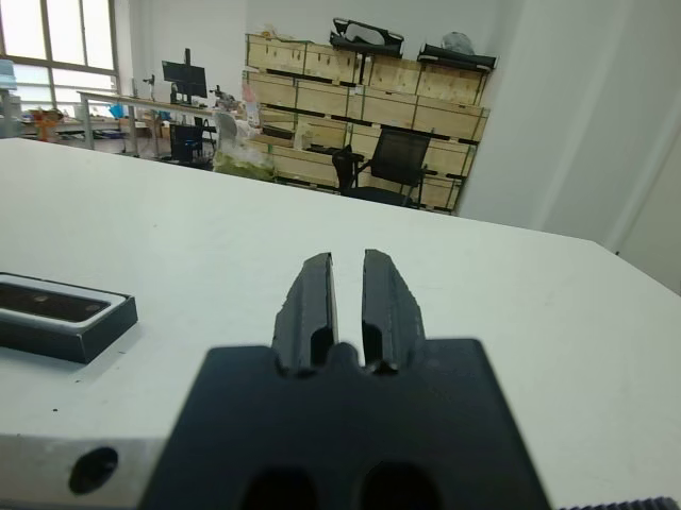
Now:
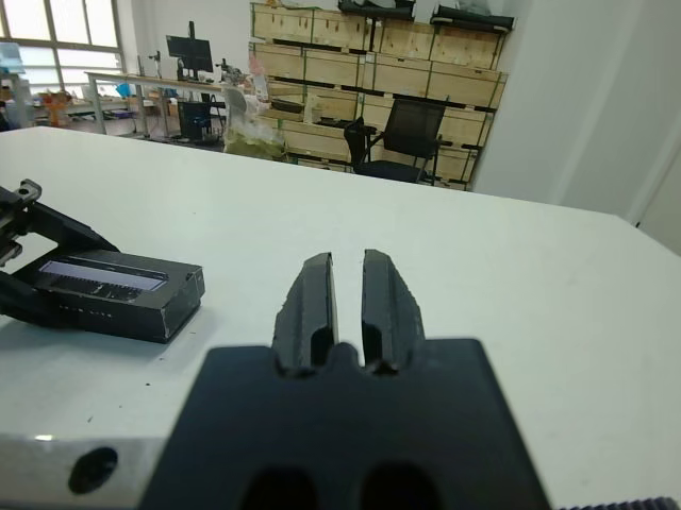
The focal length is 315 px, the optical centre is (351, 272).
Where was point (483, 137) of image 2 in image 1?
[467, 168]
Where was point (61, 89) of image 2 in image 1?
[53, 107]
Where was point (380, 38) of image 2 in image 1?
[369, 72]
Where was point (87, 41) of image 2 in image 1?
[84, 63]
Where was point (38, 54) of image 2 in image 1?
[32, 72]
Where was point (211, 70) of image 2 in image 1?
[205, 96]
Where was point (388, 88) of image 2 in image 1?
[376, 119]
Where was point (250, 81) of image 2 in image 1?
[243, 107]
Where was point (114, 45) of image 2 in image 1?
[110, 67]
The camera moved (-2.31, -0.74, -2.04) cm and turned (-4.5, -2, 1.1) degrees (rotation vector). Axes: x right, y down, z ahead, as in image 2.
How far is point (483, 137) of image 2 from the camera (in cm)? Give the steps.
Same point in image 1: (467, 168)
Lens distortion: small
Without the rotation = (467, 168) rotated by (4.5, 2, -1.1) degrees = (481, 136)
Parallax in x = 481 - 483 = -2 px, too small to triangulate
Depth ≈ 262.6 cm
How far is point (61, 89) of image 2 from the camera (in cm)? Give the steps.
Same point in image 1: (53, 107)
Lens distortion: too large to triangulate
Depth ≈ 350.6 cm
